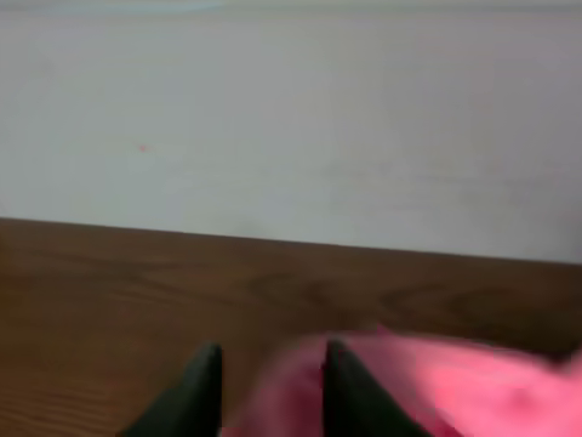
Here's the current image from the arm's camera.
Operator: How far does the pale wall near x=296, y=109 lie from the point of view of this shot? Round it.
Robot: About 51 cm.
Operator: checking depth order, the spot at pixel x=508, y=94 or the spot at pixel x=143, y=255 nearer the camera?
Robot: The spot at pixel x=508, y=94.
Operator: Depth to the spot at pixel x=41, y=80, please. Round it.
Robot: About 51 cm.
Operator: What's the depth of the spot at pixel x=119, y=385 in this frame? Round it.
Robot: About 46 cm.
